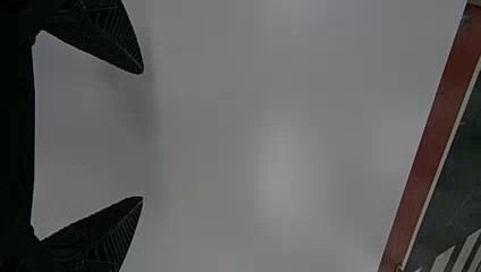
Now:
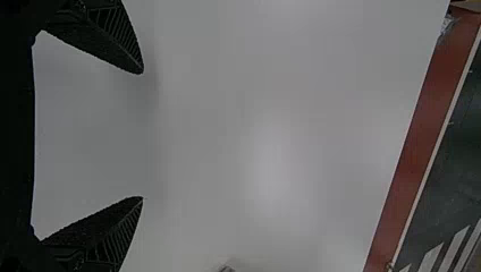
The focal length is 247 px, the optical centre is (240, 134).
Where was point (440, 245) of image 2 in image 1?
[452, 248]
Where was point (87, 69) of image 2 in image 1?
[84, 70]
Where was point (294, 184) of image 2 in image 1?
[304, 188]
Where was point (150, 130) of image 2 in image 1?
[152, 134]
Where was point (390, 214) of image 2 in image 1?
[400, 215]
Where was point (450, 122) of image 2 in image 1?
[462, 122]
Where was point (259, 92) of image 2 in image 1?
[267, 92]
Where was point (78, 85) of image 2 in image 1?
[75, 87]
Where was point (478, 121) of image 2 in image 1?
out of view
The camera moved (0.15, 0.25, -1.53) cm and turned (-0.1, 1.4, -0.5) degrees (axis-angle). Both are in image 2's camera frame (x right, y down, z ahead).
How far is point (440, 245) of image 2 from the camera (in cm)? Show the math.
In image 1: (452, 248)
Lens distortion: small
Corrected for the turn = (452, 248) rotated by (0.1, -1.4, 0.5) degrees = (441, 247)
Shift in y = 247 − 245 = 2 px, too small to triangulate
Depth ≈ 362.0 cm
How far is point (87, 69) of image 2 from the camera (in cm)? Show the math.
In image 1: (84, 70)
Lens distortion: small
Corrected for the turn = (84, 70) rotated by (0.1, -1.4, 0.5) degrees = (76, 67)
Shift in x = 76 − 87 = -11 px
Pixels from centre = 76 − 240 = -164 px
Depth = (focal length × move right − pixels from centre × move ahead) / shift = (247 × 0.15 − (-164) × (-1.53)) / (-11) = (37.05 − 250.92) / (-11) = -213.87 / (-11) = 19.4 cm
